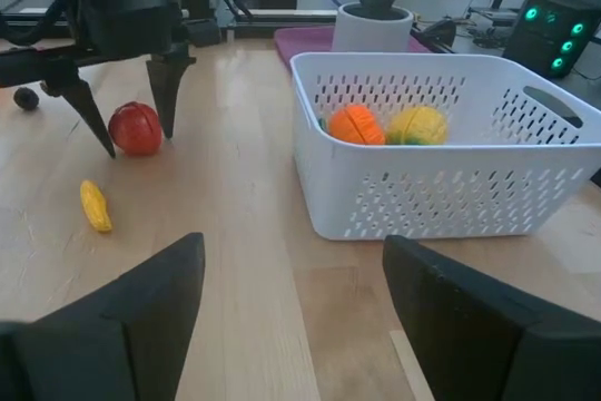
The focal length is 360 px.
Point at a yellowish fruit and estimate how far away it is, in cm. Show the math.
Position in the image: (417, 127)
Opposite edges: (388, 125), (446, 125)
Size in the image = 446 − 388 = 58 px
Real size ≈ 4.8 cm
Depth = focal length × real size / size in the image = 360 × 4.8 / 58 = 29.8 cm
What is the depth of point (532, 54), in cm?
283.0
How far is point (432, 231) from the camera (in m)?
0.258
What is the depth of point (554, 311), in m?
0.064
